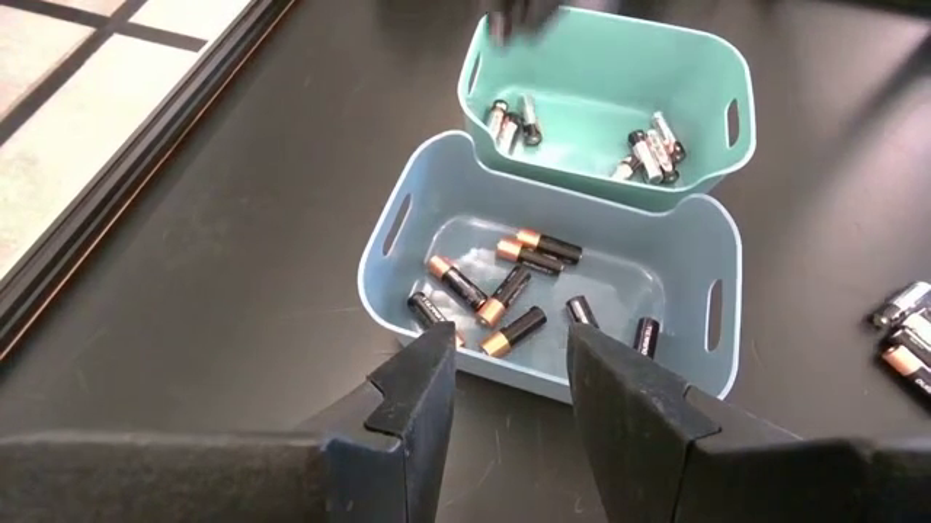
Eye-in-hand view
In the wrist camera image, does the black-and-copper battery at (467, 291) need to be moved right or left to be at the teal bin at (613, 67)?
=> Right.
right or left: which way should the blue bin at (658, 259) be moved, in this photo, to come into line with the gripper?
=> Left.
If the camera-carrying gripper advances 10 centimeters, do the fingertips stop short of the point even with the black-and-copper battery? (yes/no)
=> Yes.
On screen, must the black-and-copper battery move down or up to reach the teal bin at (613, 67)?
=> Up.
